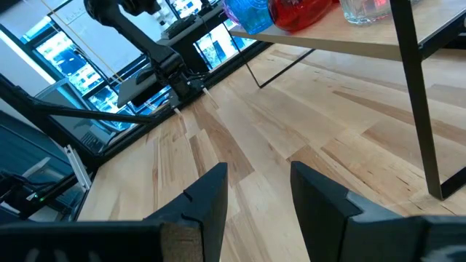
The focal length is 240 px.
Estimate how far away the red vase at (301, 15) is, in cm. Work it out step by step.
Actual size ≈ 5.5 cm
Opposite edges: (271, 15), (323, 15)
Apparent size = 323 - 271 = 52 px
Distance from the camera = focal length * actual size / apparent size = 240 * 5.5 / 52 = 25.4 cm
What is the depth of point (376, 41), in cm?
15.6
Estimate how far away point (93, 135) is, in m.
1.633
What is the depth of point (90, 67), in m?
2.946
